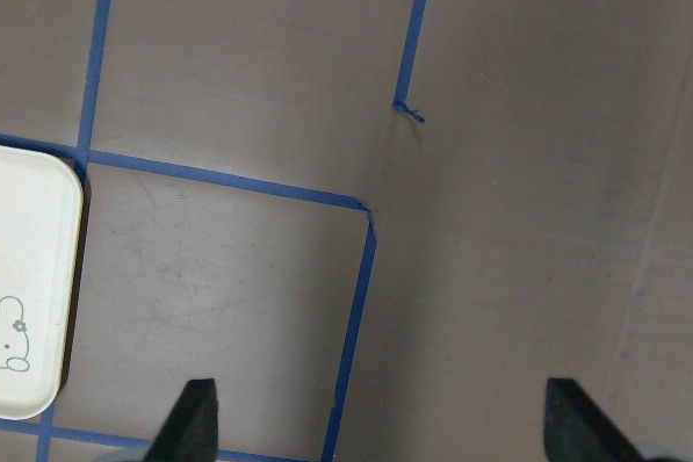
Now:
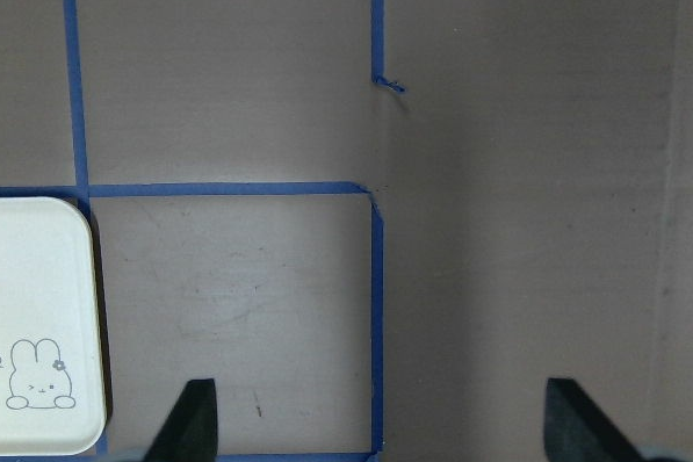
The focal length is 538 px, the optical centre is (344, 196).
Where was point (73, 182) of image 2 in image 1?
[74, 144]
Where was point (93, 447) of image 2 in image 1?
[38, 415]
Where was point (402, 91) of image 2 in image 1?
[421, 120]
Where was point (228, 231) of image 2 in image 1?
[222, 222]
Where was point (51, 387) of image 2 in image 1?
[7, 346]
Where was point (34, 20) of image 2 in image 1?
out of view
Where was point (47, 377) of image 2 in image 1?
[4, 336]
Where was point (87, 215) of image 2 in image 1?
[82, 179]
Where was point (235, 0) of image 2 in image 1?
out of view
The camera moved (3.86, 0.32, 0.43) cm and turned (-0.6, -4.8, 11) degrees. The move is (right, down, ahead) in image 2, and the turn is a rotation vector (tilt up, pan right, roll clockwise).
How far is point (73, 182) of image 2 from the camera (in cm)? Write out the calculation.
Match in image 1: (74, 144)
Lens distortion: small
Without the rotation = (74, 144) rotated by (0.6, 4.8, -11) degrees = (123, 187)
Shift in x = 123 − 73 = 50 px
Pixels from centre = 123 − 344 = -221 px
Depth = (focal length × move right − pixels from centre × move ahead) ÷ shift = (538 × 3.86 − (-221) × 0.43) ÷ 50 = (2076.68 − (-95.03)) ÷ 50 = 2171.71 ÷ 50 = 43.4 cm
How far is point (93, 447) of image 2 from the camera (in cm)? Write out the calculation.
Match in image 1: (38, 415)
Lens distortion: small
Without the rotation = (38, 415) rotated by (0.6, 4.8, -11) degrees = (140, 448)
Shift in x = 140 − 93 = 47 px
Pixels from centre = 140 − 344 = -204 px
Depth = (focal length × move right − pixels from centre × move ahead) ÷ shift = (538 × 3.86 − (-204) × 0.43) ÷ 47 = (2076.68 − (-87.72)) ÷ 47 = 2164.4 ÷ 47 = 46.1 cm
